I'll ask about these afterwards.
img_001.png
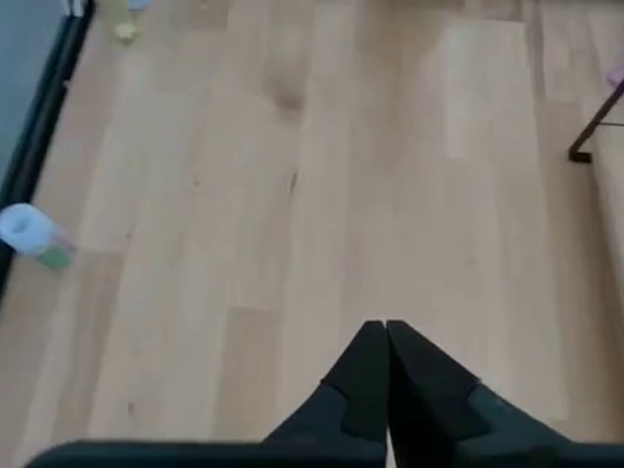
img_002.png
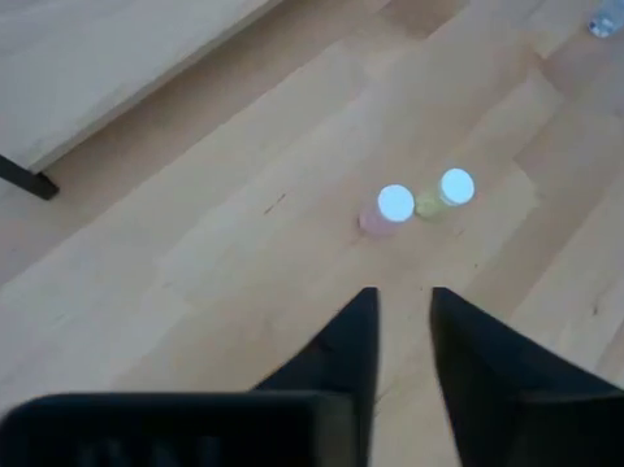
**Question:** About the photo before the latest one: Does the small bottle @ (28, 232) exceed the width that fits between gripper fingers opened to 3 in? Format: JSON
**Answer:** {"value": false}

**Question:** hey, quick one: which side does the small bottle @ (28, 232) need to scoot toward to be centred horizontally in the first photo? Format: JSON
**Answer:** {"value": "right"}

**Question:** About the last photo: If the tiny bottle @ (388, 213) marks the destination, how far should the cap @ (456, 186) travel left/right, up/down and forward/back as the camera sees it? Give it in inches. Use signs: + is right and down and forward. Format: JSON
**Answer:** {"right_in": -2.0, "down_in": 0.8, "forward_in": -0.7}

